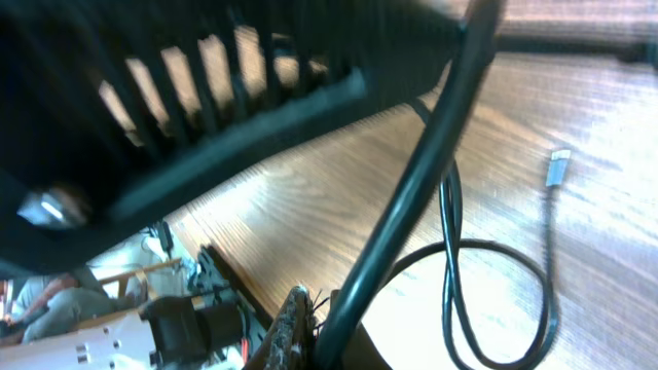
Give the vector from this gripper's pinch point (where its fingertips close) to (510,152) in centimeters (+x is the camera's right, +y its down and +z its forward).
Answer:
(16.2, -6.2, 19.6)

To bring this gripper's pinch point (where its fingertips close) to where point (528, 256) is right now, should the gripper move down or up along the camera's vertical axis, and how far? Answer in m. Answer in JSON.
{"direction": "down", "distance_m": 0.027}

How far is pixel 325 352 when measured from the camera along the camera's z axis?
65 millimetres

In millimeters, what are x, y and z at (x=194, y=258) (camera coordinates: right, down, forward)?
(-247, 141, 625)

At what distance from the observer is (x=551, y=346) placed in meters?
0.266

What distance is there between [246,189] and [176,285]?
2.148m

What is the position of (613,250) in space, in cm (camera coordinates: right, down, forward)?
(21.2, 4.9, 24.4)

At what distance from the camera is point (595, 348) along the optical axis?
24.8cm

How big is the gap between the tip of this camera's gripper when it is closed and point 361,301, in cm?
3.2

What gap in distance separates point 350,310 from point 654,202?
27.9 centimetres

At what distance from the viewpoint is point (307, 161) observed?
44.6 centimetres

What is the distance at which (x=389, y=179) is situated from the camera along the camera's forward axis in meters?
0.367

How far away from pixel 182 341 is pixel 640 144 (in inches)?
18.29

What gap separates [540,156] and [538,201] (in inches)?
1.49

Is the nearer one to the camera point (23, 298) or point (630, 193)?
point (630, 193)

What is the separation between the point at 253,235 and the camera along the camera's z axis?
1.680 ft

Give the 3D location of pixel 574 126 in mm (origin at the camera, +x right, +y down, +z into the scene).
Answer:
(196, -45, 262)

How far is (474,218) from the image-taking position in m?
0.308

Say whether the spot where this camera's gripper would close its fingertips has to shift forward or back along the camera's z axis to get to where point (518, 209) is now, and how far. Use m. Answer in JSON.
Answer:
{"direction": "forward", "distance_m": 0.190}

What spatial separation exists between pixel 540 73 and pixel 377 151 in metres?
0.167

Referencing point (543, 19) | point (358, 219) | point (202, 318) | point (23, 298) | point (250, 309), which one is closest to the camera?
point (543, 19)

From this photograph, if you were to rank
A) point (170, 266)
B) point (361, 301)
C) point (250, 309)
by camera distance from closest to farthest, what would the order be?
point (361, 301), point (250, 309), point (170, 266)

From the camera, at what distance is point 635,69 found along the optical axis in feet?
0.788

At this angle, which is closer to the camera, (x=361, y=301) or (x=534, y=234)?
(x=361, y=301)

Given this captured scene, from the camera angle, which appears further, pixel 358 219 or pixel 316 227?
pixel 316 227

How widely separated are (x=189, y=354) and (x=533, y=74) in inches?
17.88

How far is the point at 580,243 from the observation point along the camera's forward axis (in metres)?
0.256
